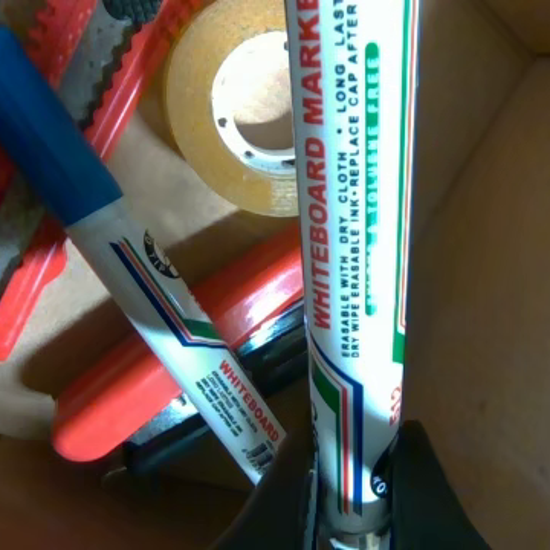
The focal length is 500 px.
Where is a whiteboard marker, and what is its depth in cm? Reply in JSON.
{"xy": [16, 104], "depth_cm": 9.7}
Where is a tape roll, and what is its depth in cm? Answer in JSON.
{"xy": [234, 40], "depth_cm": 11.2}
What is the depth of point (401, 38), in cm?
5.6
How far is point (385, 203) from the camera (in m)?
0.06
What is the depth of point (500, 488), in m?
0.11
